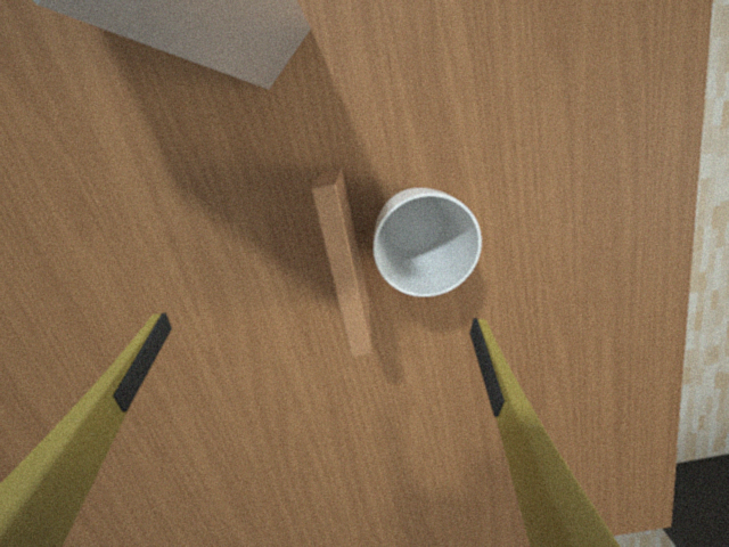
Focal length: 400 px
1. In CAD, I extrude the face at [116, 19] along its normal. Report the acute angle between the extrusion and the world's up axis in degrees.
90
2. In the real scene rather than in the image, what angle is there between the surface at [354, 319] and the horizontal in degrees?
0
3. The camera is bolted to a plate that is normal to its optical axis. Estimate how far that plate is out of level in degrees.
21
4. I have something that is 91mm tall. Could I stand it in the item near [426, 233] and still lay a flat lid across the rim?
no
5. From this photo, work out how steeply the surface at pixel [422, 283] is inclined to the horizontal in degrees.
86
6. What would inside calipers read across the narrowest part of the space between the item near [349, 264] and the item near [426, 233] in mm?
12
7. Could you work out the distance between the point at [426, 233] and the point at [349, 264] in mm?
93
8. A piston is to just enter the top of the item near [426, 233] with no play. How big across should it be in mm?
60
